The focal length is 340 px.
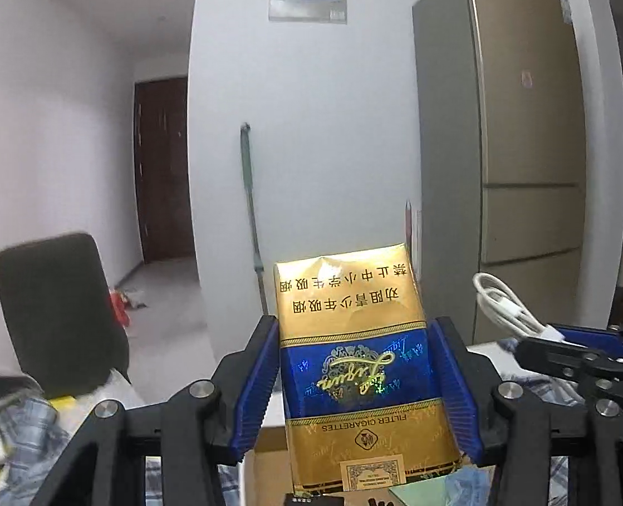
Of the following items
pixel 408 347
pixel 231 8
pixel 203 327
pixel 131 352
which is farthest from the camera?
pixel 203 327

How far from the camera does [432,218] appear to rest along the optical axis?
51.71 inches

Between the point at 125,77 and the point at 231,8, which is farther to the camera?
the point at 125,77

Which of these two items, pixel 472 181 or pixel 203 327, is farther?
pixel 203 327

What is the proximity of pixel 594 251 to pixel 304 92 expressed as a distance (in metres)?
1.448

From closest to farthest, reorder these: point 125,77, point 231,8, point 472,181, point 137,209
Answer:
point 472,181 → point 231,8 → point 125,77 → point 137,209

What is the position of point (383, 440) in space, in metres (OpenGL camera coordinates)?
(0.021, -0.060, -0.096)

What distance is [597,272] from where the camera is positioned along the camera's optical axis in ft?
3.871

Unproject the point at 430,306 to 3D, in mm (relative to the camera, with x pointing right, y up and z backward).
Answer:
(510, -237, -1413)

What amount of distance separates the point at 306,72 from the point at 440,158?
628mm

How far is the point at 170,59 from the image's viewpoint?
3272 millimetres

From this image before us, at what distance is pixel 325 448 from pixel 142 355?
2.184 m

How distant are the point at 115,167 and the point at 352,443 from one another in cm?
371.4

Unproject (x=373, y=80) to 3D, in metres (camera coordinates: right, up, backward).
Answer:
(0.241, 0.708, -1.261)

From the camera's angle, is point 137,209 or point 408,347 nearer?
point 408,347

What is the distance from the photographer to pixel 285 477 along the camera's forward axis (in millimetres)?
285

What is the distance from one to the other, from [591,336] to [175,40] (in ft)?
12.990

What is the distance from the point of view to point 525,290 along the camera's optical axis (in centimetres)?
102.4

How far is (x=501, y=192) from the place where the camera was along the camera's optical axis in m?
0.924

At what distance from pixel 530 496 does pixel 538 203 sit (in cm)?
117.3

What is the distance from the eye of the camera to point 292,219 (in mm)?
1346

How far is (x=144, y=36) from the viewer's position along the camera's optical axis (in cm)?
262.3

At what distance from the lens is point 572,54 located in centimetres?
83.1
